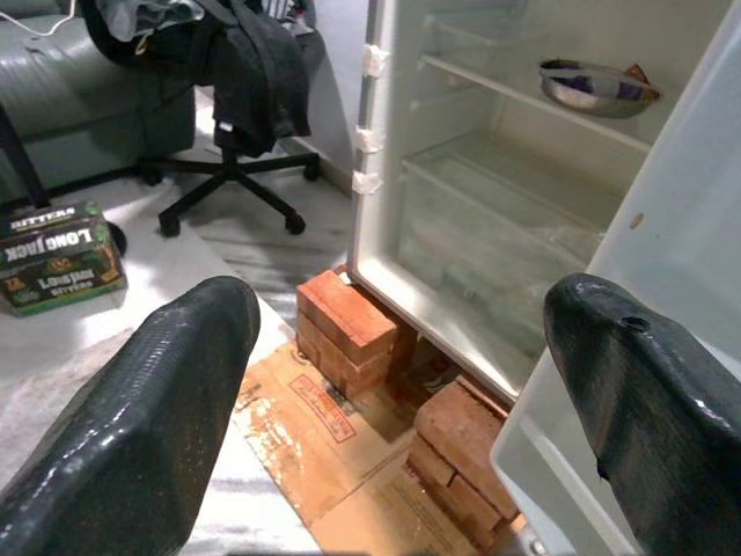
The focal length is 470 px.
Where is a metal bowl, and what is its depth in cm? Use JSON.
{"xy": [593, 87], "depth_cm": 58.6}
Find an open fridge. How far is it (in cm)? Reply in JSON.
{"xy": [498, 219], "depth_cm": 72.9}
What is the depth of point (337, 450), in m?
0.90
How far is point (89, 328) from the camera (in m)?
1.05
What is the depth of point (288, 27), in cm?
122.9
